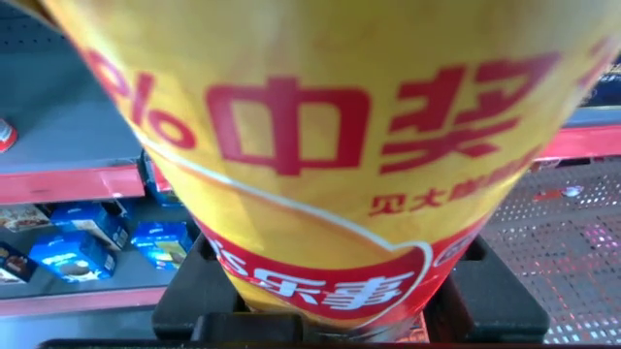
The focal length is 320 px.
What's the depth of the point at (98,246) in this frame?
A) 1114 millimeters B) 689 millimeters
B
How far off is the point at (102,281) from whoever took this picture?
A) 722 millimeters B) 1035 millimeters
A
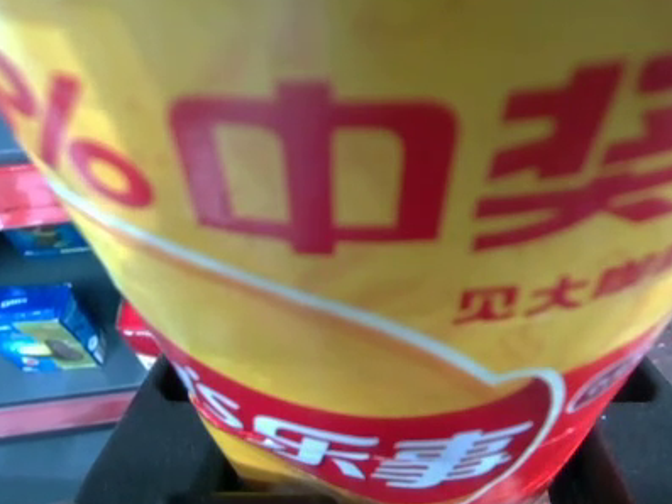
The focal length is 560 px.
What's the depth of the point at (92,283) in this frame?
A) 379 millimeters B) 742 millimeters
B
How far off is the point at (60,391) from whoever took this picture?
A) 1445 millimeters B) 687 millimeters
B
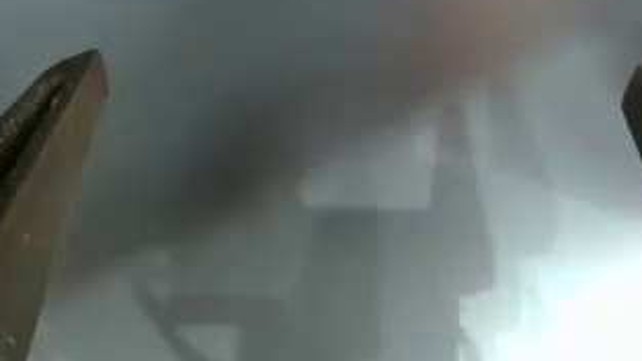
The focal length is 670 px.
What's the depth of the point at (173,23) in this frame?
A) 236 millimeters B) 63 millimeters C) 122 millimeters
A
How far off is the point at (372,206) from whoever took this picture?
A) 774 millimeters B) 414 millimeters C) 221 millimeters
C
